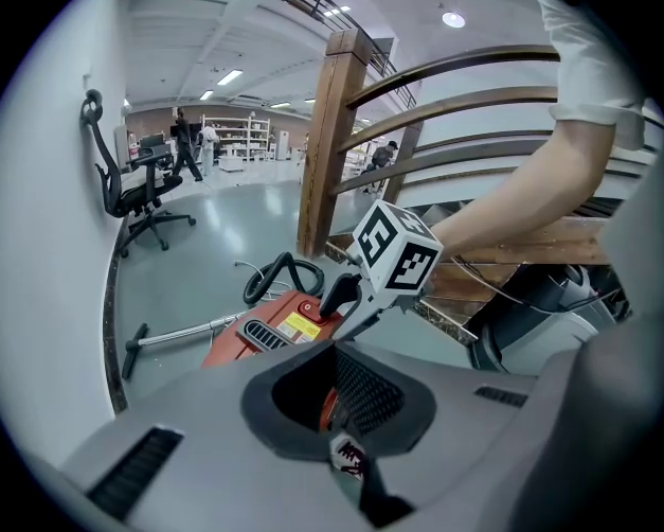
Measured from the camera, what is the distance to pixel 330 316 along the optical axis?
28.7 cm

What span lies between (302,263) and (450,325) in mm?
972

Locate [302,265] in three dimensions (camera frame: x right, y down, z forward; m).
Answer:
(-0.189, -0.003, 1.006)

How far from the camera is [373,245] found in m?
0.164

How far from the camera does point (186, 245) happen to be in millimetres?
930

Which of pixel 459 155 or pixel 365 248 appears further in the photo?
pixel 459 155

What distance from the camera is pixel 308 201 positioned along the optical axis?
0.873m

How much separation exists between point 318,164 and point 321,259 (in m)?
0.610

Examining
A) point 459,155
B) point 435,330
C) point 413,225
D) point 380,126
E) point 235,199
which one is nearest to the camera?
point 413,225

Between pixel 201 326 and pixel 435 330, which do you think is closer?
pixel 201 326

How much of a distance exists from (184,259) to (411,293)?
4.091 ft

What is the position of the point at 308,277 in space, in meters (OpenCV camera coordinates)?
(-0.140, 0.067, 0.949)

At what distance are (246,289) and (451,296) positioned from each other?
1.045 meters

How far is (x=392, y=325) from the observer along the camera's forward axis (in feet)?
2.616

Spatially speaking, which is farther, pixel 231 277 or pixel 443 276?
pixel 231 277

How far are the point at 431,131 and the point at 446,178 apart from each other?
0.564 metres

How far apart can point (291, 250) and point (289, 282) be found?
1.083 ft

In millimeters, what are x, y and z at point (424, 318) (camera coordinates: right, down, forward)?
(553, 316, 858)

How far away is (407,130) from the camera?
1377 mm

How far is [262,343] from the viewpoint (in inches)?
7.11

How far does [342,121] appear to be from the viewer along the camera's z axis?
0.585m

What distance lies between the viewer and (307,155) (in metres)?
0.726

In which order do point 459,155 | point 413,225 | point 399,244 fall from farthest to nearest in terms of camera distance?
1. point 459,155
2. point 413,225
3. point 399,244
